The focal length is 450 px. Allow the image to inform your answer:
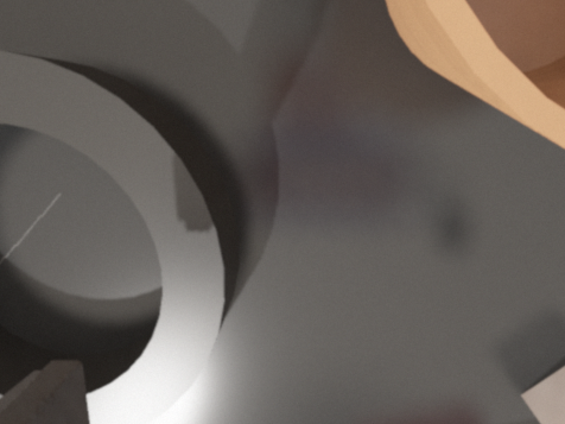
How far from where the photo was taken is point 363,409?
147 mm

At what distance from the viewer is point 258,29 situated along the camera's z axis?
121mm

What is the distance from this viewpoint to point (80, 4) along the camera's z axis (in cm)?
12.3

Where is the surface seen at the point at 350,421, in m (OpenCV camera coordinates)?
(0.023, 0.071, 0.148)

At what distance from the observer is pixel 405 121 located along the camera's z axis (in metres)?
0.124

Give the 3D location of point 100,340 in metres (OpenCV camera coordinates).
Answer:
(-0.060, 0.042, 0.147)

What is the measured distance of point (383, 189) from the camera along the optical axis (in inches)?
5.07

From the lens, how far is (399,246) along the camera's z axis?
0.435ft

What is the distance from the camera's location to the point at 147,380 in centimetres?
12.1

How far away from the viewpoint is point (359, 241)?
133 mm

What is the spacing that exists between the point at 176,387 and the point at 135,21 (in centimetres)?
9.9

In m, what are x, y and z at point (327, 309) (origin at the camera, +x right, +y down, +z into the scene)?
(0.014, 0.030, 0.139)

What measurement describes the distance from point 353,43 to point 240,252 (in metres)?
0.066

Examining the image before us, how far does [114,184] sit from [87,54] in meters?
0.036

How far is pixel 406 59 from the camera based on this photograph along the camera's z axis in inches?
4.73

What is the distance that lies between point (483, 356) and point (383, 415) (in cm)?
3.8
